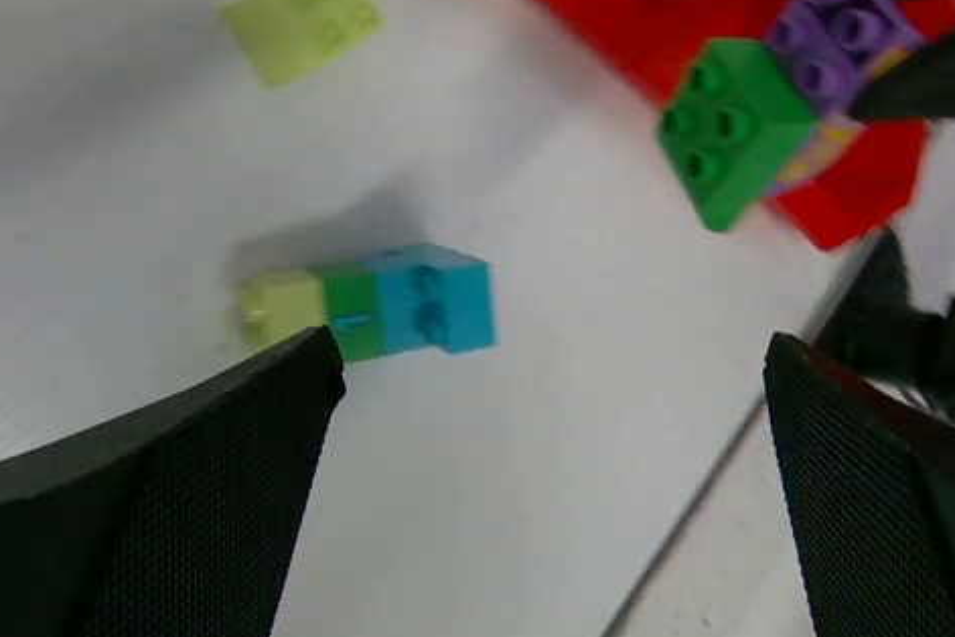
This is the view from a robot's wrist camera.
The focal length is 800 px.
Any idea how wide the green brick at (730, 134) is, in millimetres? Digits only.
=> 37
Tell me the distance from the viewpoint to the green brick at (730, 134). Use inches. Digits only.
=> 7.6
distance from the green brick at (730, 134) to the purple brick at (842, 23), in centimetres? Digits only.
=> 3.6
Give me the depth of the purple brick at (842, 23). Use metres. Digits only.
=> 0.185
